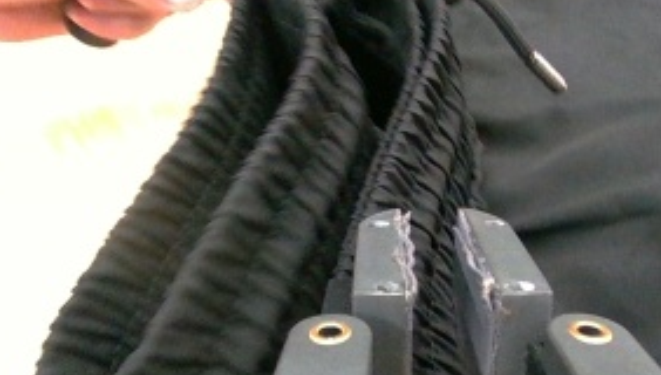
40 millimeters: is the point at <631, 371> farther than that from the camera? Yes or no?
Yes
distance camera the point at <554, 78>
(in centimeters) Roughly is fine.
23 centimeters
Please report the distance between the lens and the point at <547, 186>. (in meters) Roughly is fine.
0.20 meters
